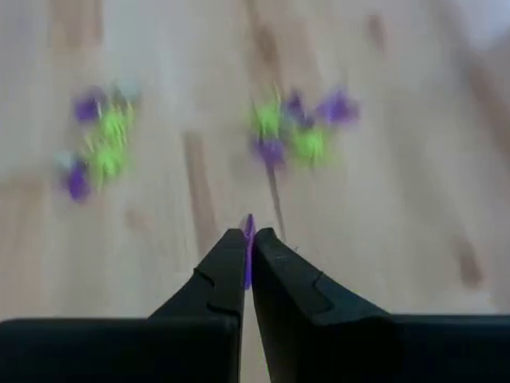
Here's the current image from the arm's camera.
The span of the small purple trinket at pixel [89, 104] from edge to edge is 22 millimetres.
